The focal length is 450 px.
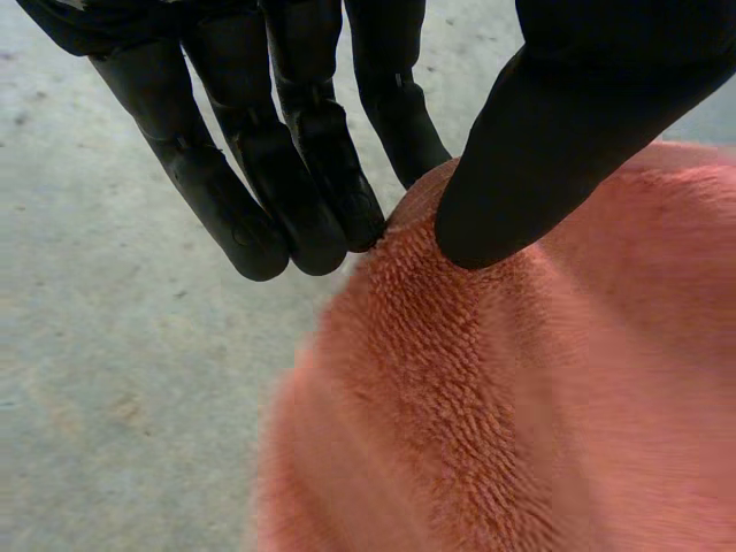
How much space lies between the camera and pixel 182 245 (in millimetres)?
533

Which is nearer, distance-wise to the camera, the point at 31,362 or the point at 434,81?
the point at 31,362

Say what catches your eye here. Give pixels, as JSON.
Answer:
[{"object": "towel", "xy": [518, 403]}]

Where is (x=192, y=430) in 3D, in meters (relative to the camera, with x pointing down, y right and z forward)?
(0.165, -0.193, 0.491)

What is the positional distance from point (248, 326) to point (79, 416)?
0.638 ft

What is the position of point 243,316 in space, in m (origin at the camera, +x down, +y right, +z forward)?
(0.044, -0.149, 0.534)

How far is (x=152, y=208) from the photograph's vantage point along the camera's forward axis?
53.3 cm

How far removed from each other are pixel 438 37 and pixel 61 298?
66.2cm

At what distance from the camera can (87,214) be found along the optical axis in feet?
1.676

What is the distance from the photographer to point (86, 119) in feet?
1.752

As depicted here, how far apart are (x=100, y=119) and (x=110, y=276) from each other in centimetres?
19.6

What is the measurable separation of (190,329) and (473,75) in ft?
1.924

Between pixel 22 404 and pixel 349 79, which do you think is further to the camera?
pixel 349 79

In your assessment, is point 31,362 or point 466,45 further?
point 466,45

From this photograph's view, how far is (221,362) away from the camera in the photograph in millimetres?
516

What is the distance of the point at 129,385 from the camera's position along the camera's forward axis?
0.485 metres

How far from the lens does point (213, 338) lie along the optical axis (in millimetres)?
519

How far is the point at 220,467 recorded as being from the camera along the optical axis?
49.0cm
